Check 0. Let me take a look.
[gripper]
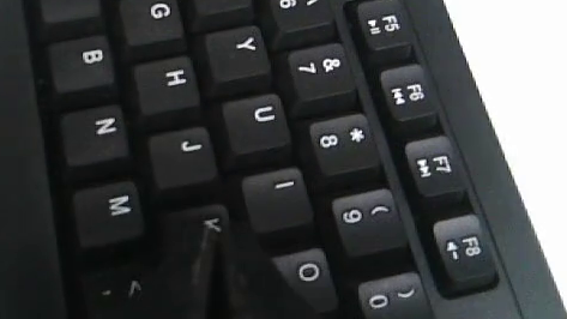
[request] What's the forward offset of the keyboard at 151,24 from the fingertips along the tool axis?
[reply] Estimated 46 mm.
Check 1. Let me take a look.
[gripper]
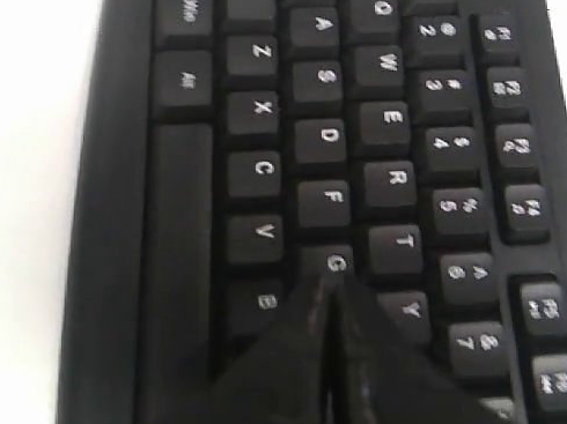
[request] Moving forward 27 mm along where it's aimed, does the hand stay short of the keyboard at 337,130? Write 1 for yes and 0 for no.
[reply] 1
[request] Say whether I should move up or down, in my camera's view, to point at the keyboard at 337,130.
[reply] Should be up.
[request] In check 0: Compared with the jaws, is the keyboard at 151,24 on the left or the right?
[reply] Left, judging by the image.
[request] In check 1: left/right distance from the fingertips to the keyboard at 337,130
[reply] Best guess: 3 mm to the right.
